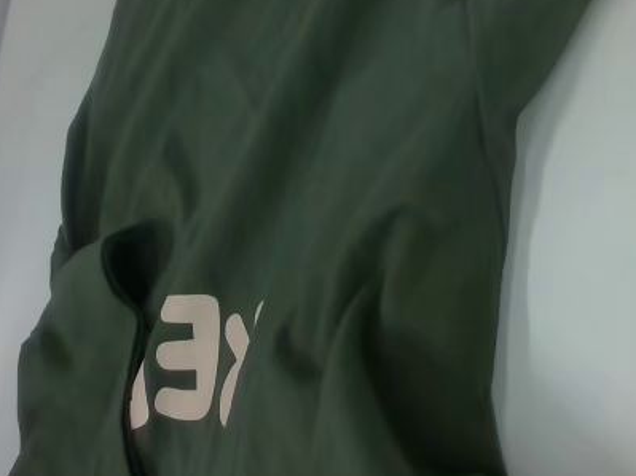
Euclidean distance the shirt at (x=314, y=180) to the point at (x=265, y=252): 3.9 centimeters
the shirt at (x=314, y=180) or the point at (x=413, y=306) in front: the point at (x=413, y=306)
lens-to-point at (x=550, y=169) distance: 27.7 centimeters
